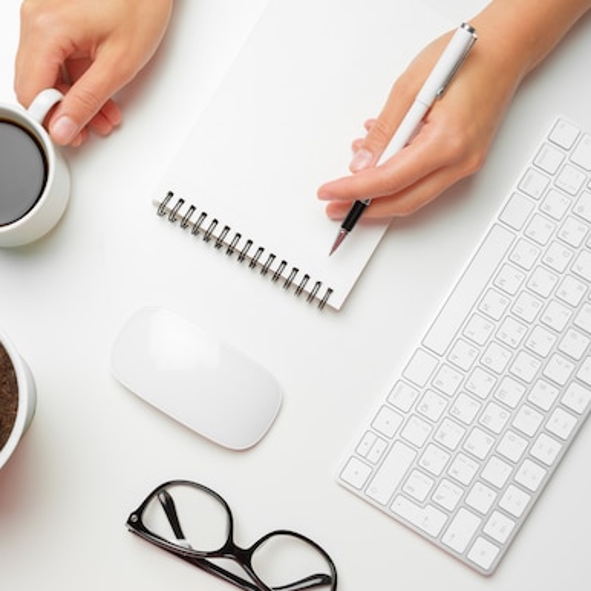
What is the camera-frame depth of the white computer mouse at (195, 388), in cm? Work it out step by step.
Opposite edges: (118, 333), (273, 426)
Actual span across the view ~ 16.1 cm
Span in the image = sqrt((273 - 118)**2 + (426 - 333)**2) = 181 px
Focal length ~ 740 px
Depth = focal length * actual span / span in the image = 740 * 16.1 / 181 = 65.8 cm
